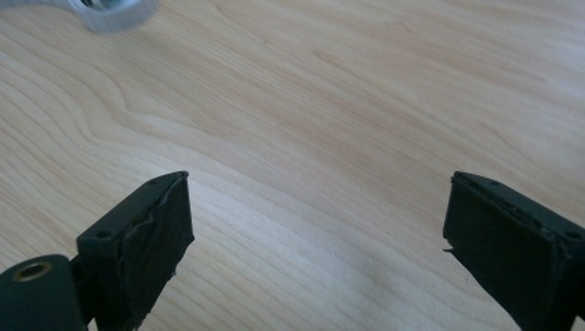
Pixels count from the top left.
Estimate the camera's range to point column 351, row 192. About 16.0cm from the camera.
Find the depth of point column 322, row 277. Maybe 14.0cm.
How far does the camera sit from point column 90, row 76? The depth is 20.1cm.
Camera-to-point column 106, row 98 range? 19.1cm or so.
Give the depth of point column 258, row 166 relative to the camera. Its depth is about 16.8cm.
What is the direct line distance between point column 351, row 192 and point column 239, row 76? Approximately 10.7cm.
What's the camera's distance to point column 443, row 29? I'd say 22.1cm.
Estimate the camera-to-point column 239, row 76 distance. 19.9cm or so.
